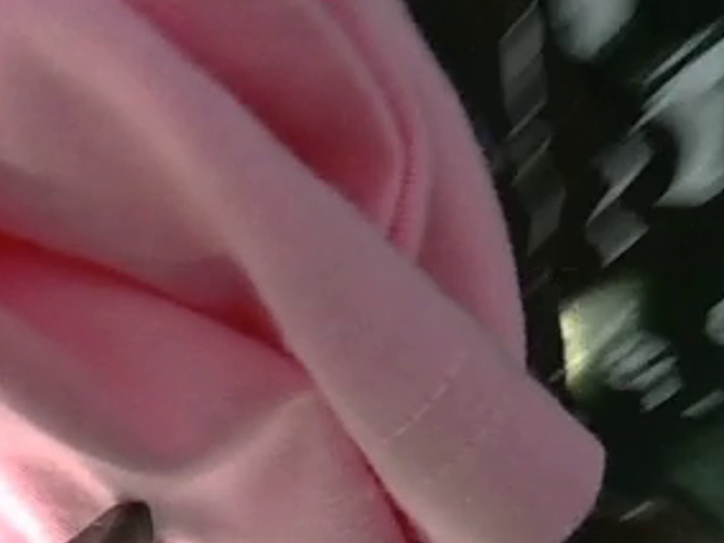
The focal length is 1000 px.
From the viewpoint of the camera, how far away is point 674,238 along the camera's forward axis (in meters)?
0.114

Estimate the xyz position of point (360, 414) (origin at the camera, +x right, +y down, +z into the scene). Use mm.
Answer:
(0, 16, 109)

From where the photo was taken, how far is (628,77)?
0.107m

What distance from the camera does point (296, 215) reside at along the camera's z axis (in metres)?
0.106

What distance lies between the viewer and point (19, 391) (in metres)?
0.121

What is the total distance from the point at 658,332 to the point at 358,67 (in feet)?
0.156

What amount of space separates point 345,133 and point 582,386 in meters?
0.046

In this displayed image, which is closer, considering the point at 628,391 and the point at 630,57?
the point at 630,57

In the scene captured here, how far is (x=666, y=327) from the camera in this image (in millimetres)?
120

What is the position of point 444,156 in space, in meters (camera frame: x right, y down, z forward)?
(0.009, -0.012, 0.111)

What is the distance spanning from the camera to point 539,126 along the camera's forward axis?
0.371ft

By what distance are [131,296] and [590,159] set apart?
5.6 centimetres

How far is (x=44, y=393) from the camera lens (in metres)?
0.121

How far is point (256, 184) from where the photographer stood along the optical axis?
10.7 centimetres

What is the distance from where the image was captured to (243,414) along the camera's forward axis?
0.390 ft

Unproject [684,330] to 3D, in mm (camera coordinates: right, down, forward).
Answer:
(38, 7, 119)

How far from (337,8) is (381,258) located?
26mm

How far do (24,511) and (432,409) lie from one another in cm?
7.2

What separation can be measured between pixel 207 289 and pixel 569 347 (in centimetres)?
4.6
